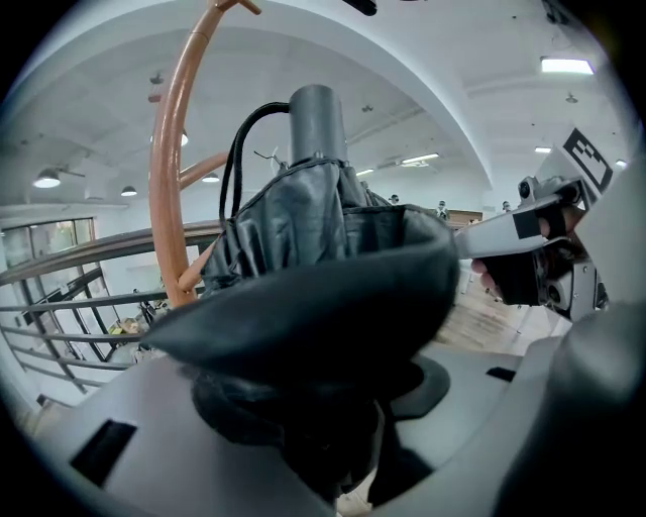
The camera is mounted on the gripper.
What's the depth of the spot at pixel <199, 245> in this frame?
1.5 feet
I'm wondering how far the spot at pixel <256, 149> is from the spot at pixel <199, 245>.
17.9 feet
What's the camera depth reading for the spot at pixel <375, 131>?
11.3 feet
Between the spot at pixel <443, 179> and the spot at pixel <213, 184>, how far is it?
26.5 feet
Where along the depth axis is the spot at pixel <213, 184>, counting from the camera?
15.4 feet
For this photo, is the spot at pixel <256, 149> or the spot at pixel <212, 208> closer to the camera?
the spot at pixel <256, 149>
